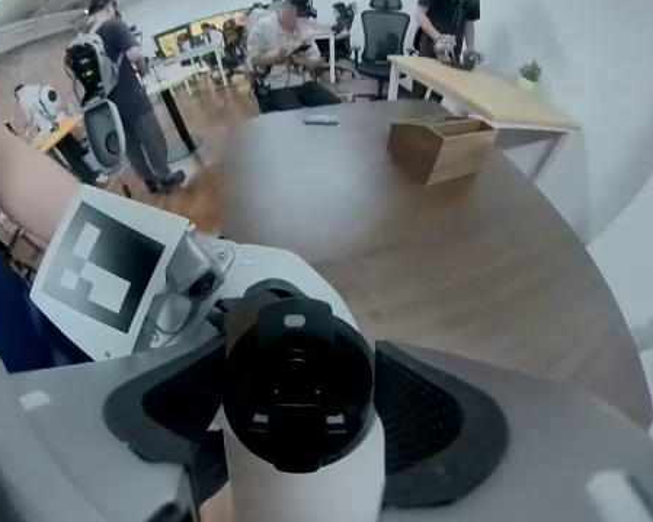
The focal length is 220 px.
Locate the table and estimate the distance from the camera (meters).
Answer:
(294,169), 0.461 meters

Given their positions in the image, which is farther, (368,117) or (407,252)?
(368,117)

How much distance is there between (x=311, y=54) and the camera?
105.5 centimetres

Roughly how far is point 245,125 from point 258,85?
3.342 ft

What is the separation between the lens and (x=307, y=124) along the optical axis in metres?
0.567

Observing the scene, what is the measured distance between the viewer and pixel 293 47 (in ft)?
3.119

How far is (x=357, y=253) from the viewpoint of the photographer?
0.357 meters

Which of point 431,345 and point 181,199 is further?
point 181,199

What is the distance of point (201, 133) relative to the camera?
6.158 ft

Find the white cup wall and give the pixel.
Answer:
[297, 511]

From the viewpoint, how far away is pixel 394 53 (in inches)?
62.97

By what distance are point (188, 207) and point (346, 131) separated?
1331 mm

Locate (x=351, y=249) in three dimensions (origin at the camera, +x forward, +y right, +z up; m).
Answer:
(0.361, 0.041, 0.019)

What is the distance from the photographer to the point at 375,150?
1.641 ft

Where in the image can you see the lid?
(294, 371)

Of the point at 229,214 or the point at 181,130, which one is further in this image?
the point at 181,130

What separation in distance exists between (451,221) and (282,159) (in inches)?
15.64

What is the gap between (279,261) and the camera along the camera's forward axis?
14.9 centimetres

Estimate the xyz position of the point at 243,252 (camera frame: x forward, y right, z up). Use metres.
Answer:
(0.141, -0.056, 0.005)

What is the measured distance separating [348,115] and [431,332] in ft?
2.087
